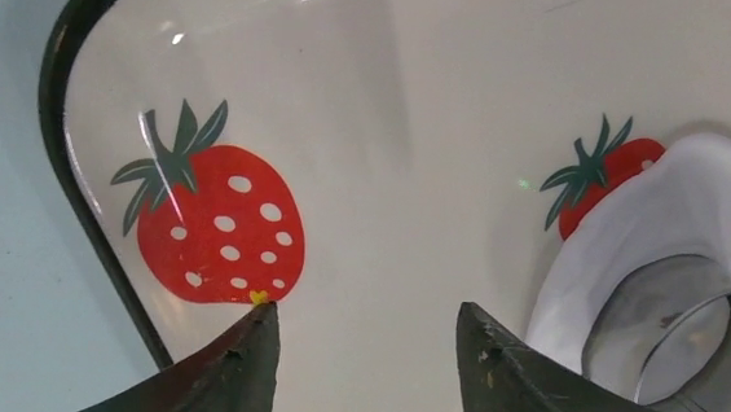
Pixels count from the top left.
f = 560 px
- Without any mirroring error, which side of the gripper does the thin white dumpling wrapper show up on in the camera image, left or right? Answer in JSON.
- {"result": "right"}
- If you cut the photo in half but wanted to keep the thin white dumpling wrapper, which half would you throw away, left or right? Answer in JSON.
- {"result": "left"}
